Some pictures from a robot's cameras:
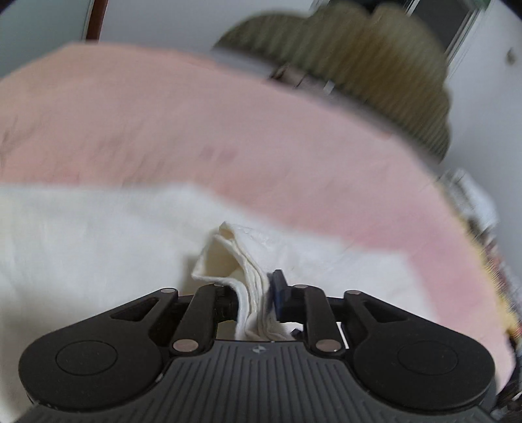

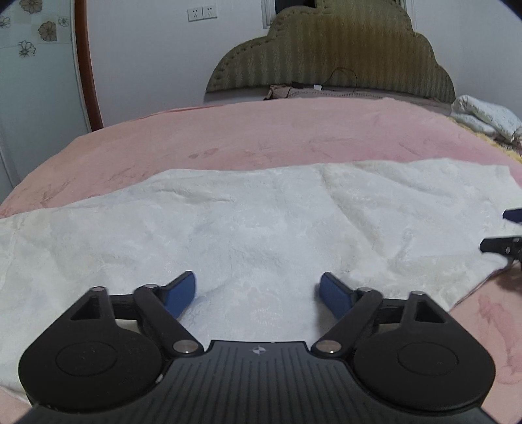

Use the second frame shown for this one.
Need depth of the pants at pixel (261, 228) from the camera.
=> ~18.5 centimetres
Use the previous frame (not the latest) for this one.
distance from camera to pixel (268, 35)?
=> ~102.1 centimetres
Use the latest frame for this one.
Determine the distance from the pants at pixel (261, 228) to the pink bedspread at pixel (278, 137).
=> ~25.1 centimetres
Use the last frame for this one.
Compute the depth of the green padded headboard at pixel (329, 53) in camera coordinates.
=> ~116.3 centimetres
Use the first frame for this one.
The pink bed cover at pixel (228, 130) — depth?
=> ~32.5 centimetres
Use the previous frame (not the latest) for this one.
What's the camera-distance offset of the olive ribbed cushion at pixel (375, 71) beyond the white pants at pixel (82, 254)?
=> ~99.1 centimetres
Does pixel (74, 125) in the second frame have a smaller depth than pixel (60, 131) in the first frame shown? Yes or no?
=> No
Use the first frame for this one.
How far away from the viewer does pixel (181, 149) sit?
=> ~25.5 centimetres
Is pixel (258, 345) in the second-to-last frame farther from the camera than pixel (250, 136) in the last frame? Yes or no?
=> No
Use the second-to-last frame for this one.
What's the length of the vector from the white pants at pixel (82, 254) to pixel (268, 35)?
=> ~134.5 centimetres
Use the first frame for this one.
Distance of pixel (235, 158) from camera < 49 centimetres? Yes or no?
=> Yes
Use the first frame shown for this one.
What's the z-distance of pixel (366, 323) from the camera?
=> ~7.0 centimetres
